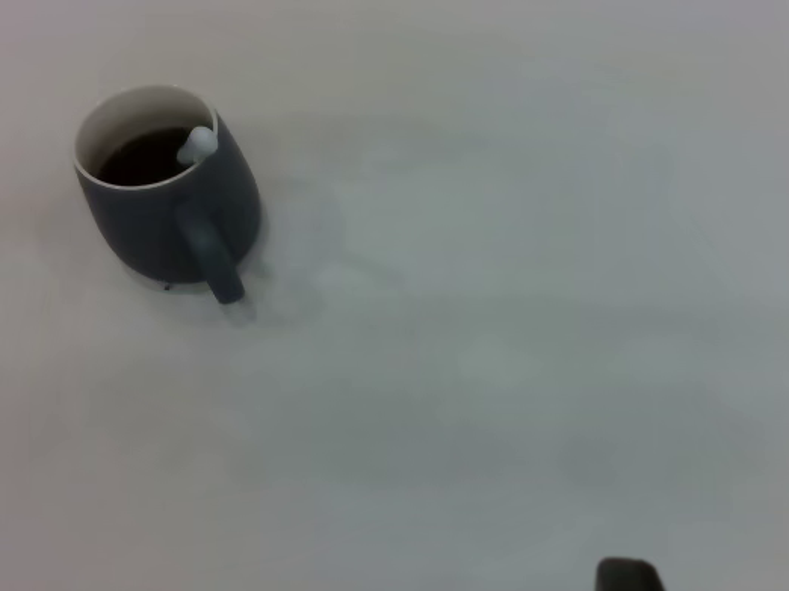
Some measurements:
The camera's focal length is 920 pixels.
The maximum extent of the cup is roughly thirteen centimetres.
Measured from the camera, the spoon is fifty centimetres away.
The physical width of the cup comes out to nine centimetres.
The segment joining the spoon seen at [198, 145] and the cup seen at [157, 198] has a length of four centimetres.
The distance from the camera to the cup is fifty centimetres.
